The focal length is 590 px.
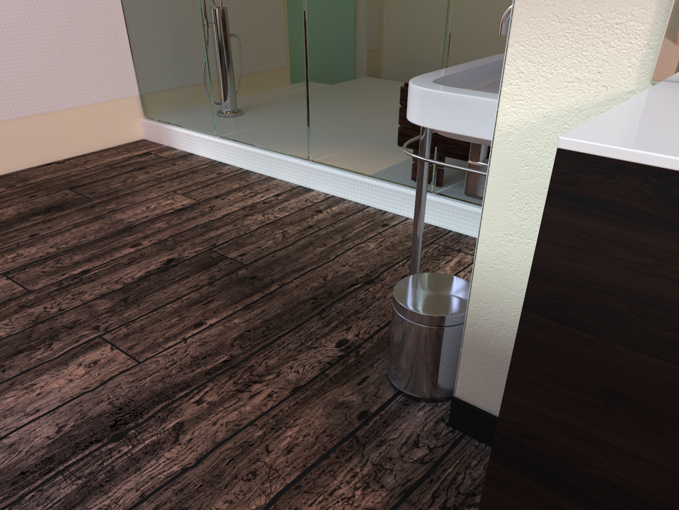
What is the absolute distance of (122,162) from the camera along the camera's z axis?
324 cm

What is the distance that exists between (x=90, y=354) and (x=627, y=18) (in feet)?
5.08

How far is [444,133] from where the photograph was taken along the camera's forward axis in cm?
136

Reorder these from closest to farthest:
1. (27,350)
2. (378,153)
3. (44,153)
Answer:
(27,350)
(378,153)
(44,153)

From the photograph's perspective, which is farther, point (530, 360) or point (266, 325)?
point (266, 325)

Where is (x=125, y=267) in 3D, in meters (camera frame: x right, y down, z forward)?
(-0.79, -0.04, 2.17)

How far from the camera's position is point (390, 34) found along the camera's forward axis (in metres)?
2.27

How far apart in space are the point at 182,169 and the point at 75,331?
4.95 feet

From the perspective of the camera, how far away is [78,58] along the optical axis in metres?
3.17

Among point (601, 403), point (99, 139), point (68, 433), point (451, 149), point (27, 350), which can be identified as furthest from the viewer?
point (99, 139)

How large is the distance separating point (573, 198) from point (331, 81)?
2.11m

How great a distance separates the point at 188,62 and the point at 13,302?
1.69 metres

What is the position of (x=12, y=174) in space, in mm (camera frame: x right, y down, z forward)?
(-1706, -544, 3069)

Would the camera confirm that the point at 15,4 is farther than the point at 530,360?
Yes

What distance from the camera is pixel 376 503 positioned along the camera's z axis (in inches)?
49.9

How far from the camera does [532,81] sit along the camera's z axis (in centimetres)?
96

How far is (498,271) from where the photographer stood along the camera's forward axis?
1.16m

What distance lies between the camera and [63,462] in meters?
1.36

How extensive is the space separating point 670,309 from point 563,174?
173 mm

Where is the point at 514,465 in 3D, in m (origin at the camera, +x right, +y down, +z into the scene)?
(0.25, 0.27, 0.85)

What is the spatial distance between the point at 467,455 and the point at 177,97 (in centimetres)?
267

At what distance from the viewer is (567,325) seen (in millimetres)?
677
